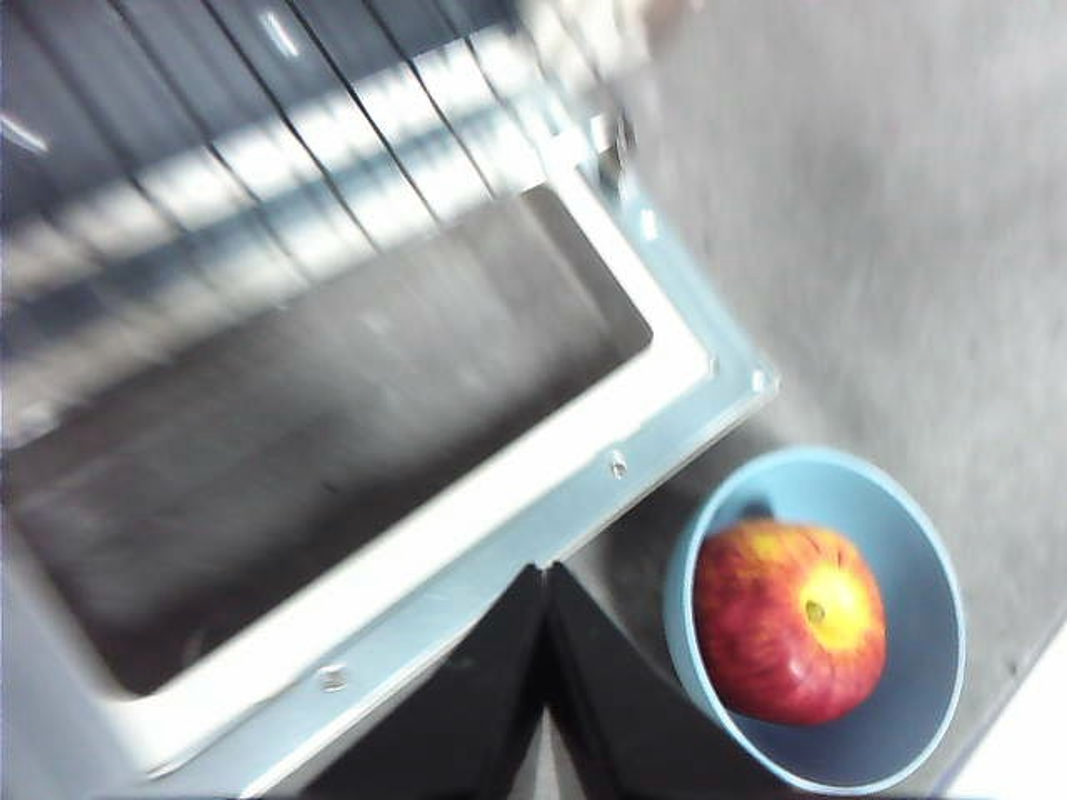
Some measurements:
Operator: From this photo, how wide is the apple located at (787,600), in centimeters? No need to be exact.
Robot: roughly 7 cm
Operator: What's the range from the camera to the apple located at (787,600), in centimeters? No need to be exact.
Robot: roughly 26 cm
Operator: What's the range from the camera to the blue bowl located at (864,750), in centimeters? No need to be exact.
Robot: roughly 28 cm
